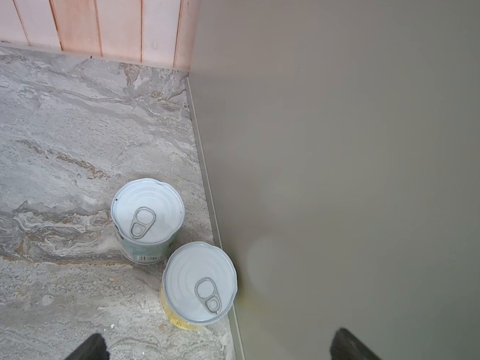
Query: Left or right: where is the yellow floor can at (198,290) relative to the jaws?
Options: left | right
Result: left
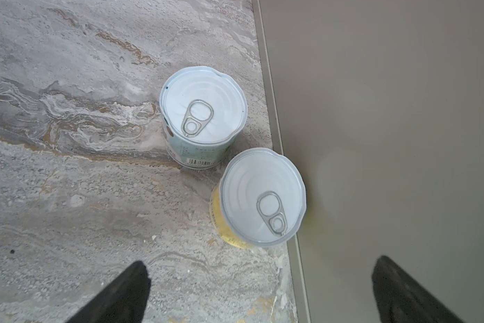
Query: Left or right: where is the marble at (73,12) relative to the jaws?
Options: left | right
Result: left
